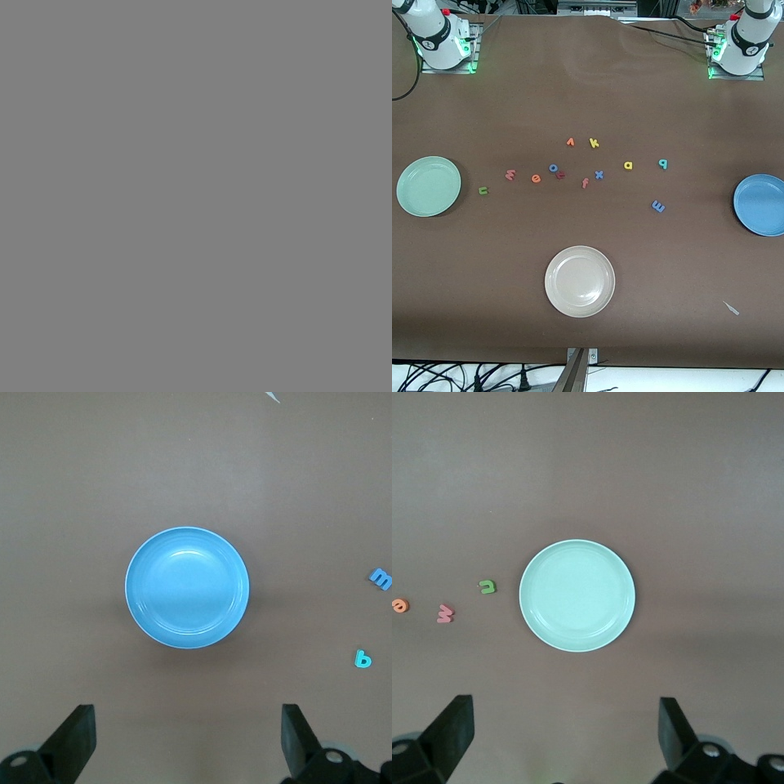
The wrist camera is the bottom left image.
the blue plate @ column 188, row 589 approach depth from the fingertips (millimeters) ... 364
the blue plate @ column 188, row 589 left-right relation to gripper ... left
